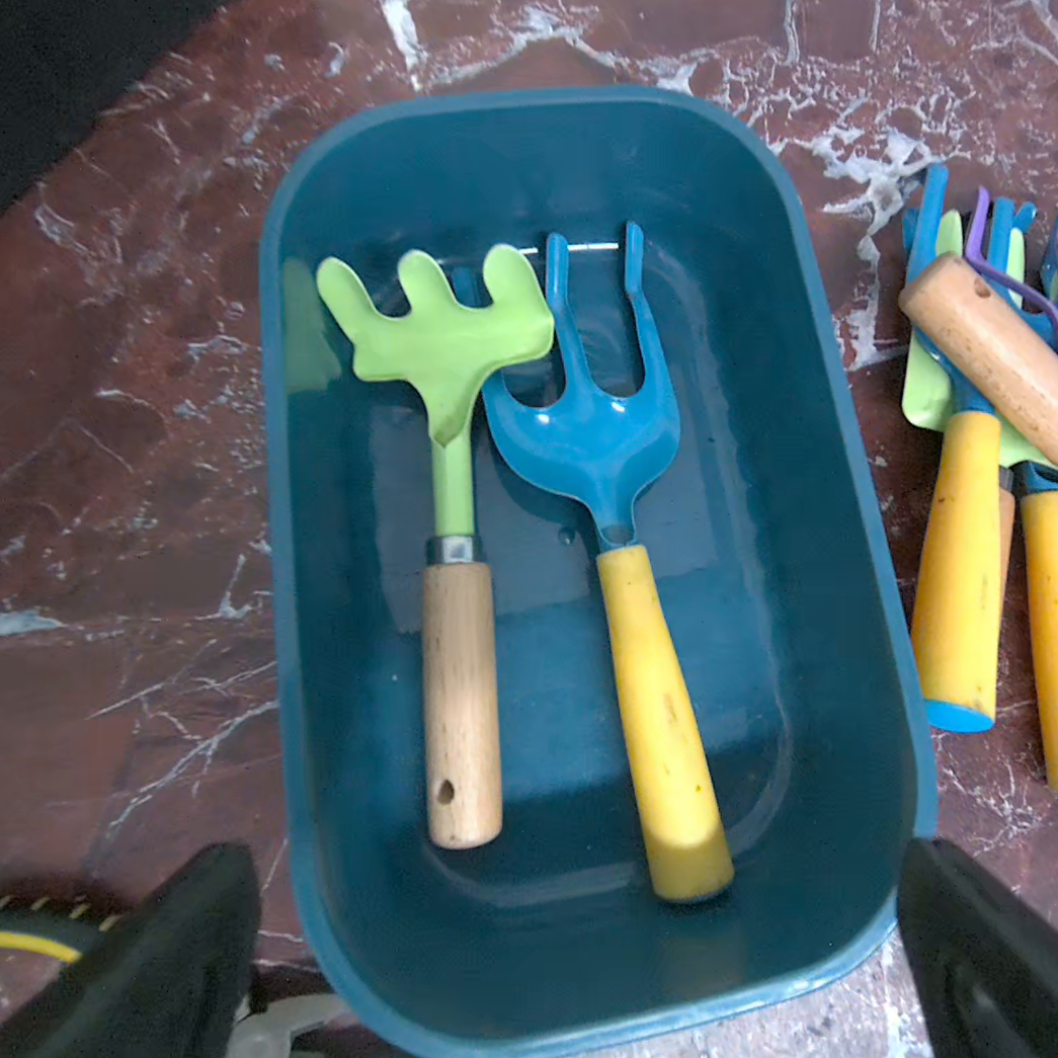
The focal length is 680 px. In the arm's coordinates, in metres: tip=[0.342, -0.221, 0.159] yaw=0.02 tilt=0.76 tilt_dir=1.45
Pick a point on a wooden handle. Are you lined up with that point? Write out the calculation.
Wooden handle: pixel (461, 702)
Spot straight below the gripper: (520, 771)
Gap right in the image: about -0.021 m
Gap up in the image: about 0.020 m
Image right, in the arm's axes = (cos(yaw), sin(yaw)) = (cos(0.02), sin(0.02)) = (1.000, 0.020)
Image up, in the arm's axes = (-sin(yaw), cos(yaw)) = (-0.020, 1.000)
Move = gap right * image right + gap up * image up = -0.021 * (1.000, 0.020) + 0.020 * (-0.020, 1.000) = (-0.021, 0.020) m
New position = tip + move = (0.342, -0.221) + (-0.021, 0.020) = (0.321, -0.201) m
Distance to move = sqrt((-0.021)^2 + 0.020^2) = 0.029 m
Lined up (within 0.02 m)? 0.029 >= 0.02, so no
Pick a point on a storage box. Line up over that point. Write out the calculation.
Storage box: pixel (795, 405)
Spot straight below the gripper: (520, 771)
Gap right in the image: about 0.083 m
Gap up in the image: about 0.107 m
Image right, in the arm's axes = (cos(yaw), sin(yaw)) = (cos(0.02), sin(0.02)) = (1.000, 0.020)
Image up, in the arm's axes = (-sin(yaw), cos(yaw)) = (-0.020, 1.000)
Move = gap right * image right + gap up * image up = 0.083 * (1.000, 0.020) + 0.107 * (-0.020, 1.000) = (0.081, 0.109) m
New position = tip + move = (0.342, -0.221) + (0.081, 0.109) = (0.423, -0.112) m
Distance to move = sqrt(0.081^2 + 0.109^2) = 0.136 m
Already lined up (within 0.02 m)? 0.136 >= 0.02, so no
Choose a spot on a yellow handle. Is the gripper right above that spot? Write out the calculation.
Yellow handle: pixel (663, 722)
Spot straight below the gripper: (520, 771)
Gap right in the image: about 0.041 m
Gap up in the image: about 0.015 m
Image right, in the arm's axes = (cos(yaw), sin(yaw)) = (cos(0.02), sin(0.02)) = (1.000, 0.020)
Image up, in the arm's axes = (-sin(yaw), cos(yaw)) = (-0.020, 1.000)
Move = gap right * image right + gap up * image up = 0.041 * (1.000, 0.020) + 0.015 * (-0.020, 1.000) = (0.041, 0.016) m
New position = tip + move = (0.342, -0.221) + (0.041, 0.016) = (0.383, -0.205) m
Distance to move = sqrt(0.041^2 + 0.016^2) = 0.044 m
Lined up (within 0.02 m)? 0.044 >= 0.02, so no
